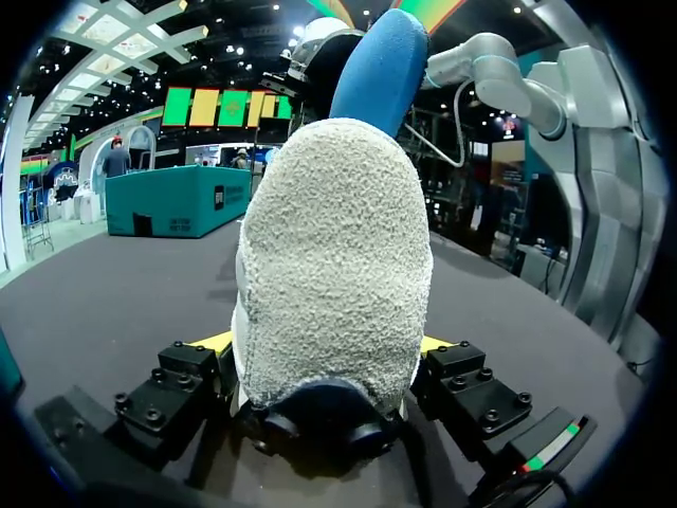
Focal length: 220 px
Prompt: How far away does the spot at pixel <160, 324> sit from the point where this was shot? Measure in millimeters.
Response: Approximately 139 mm.

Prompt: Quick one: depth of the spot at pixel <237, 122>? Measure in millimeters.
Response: 4086 mm, roughly.

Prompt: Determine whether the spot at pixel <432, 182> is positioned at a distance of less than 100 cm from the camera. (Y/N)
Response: N.

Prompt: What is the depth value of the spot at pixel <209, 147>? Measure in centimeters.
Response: 406.1 cm.

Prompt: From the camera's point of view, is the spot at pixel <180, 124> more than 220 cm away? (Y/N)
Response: Y.

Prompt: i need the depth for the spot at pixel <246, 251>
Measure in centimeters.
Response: Somewhere near 6.1 cm.

